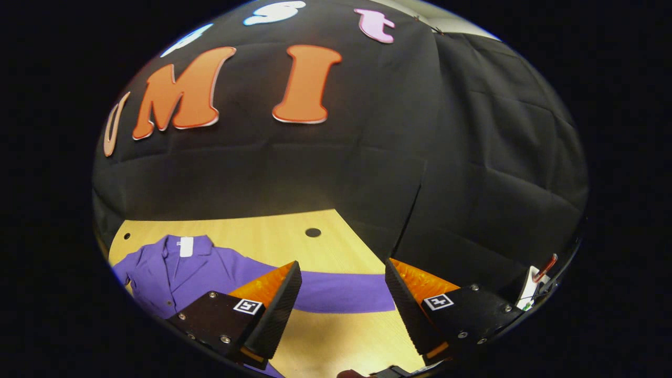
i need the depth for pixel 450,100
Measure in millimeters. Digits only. 472
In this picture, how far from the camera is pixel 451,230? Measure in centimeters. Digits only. 62.5
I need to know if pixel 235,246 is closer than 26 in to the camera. Yes
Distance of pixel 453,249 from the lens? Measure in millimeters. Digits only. 621
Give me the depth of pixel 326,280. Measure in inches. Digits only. 14.4
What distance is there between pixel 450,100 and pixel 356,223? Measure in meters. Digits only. 0.790
